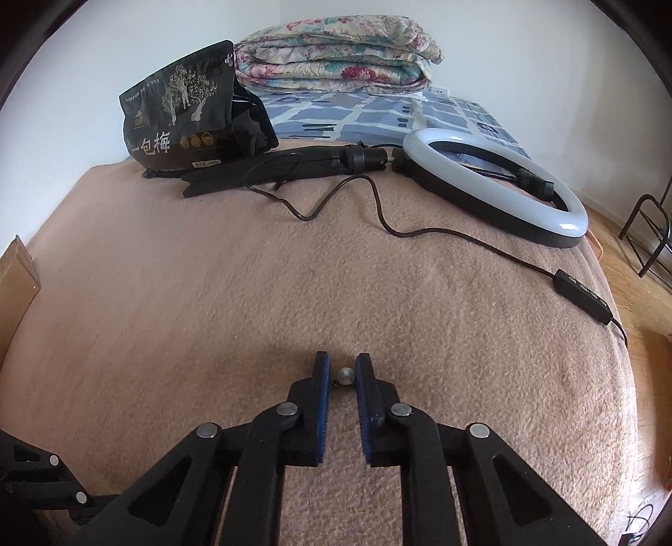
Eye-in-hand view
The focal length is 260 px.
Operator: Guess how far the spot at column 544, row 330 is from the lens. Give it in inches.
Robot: 5.0
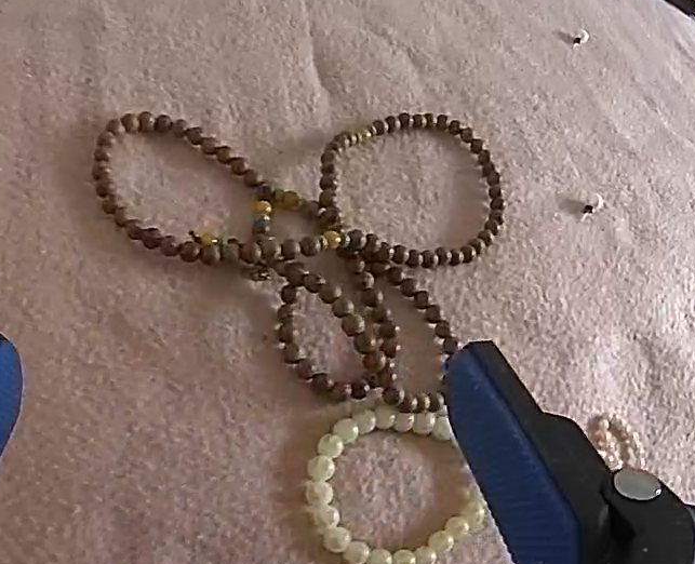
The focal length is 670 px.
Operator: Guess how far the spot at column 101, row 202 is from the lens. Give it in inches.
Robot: 8.1
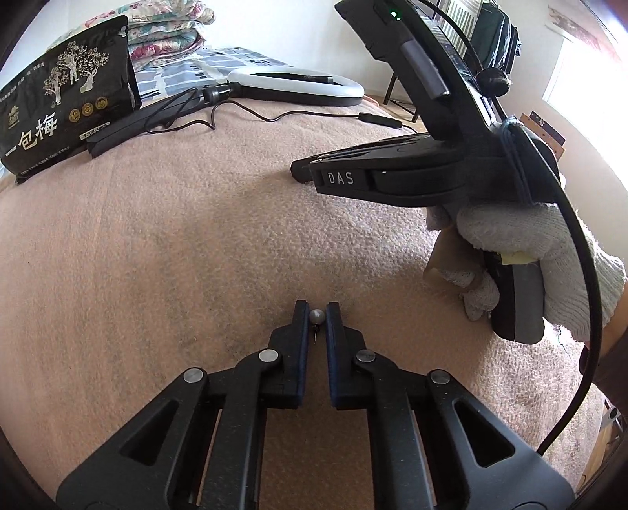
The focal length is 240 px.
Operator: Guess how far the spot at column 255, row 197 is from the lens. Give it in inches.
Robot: 6.5
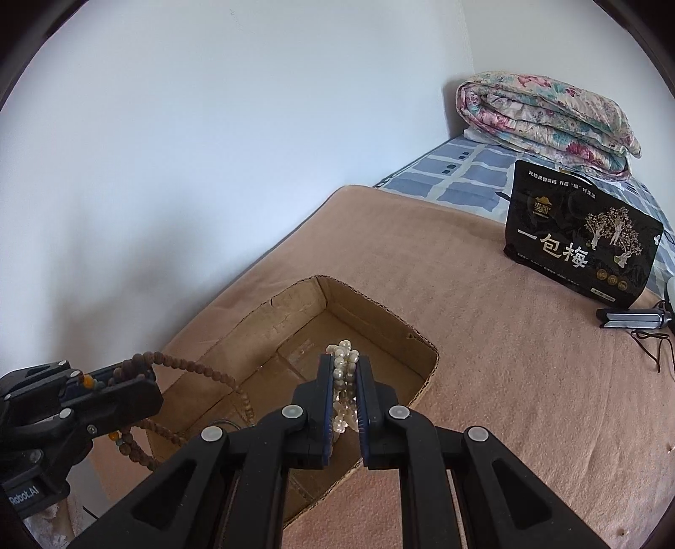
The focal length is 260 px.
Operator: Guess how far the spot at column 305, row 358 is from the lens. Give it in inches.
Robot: 10.9
